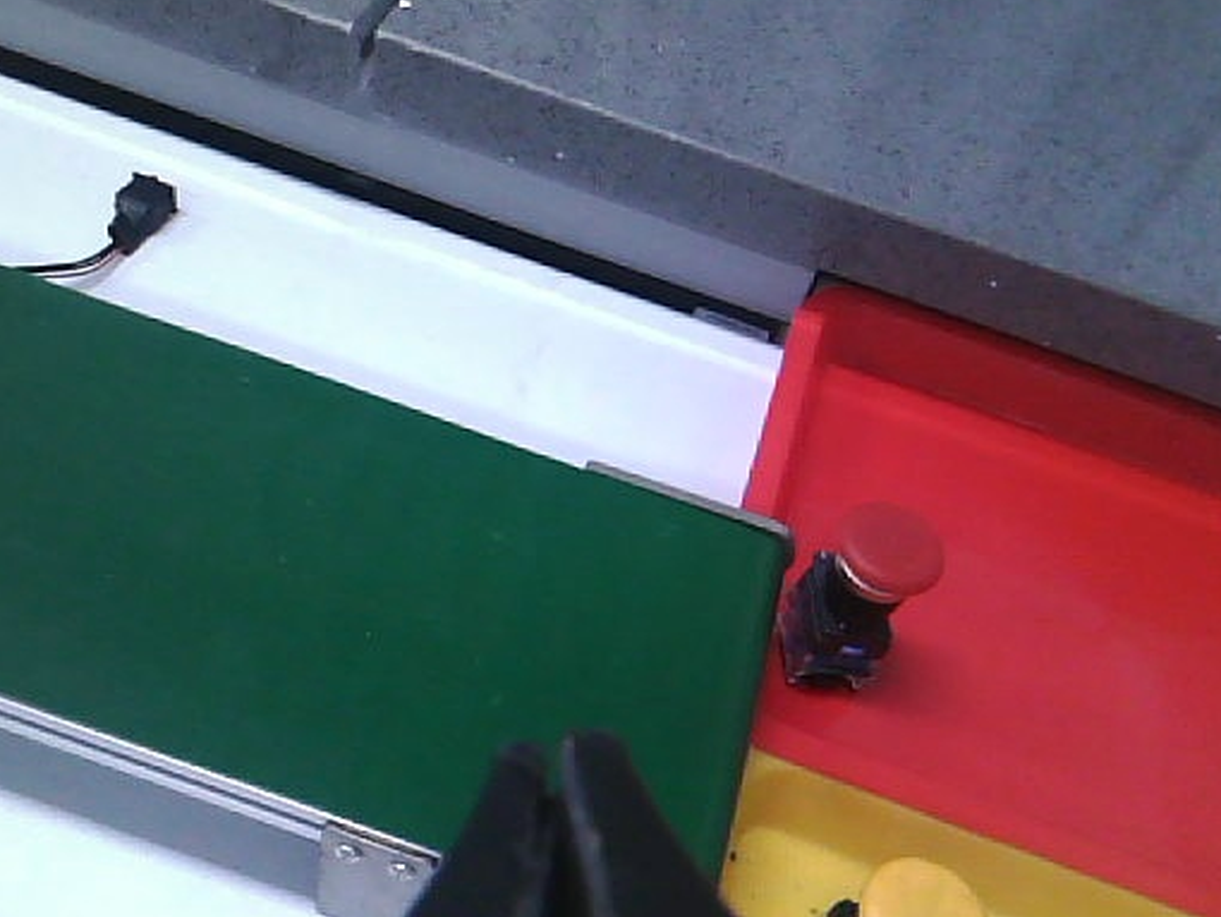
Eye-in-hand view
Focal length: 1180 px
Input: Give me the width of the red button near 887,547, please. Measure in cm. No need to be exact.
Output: about 4 cm
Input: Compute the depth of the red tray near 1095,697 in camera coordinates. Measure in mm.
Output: about 480 mm
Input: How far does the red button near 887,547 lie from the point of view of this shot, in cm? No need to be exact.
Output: about 41 cm
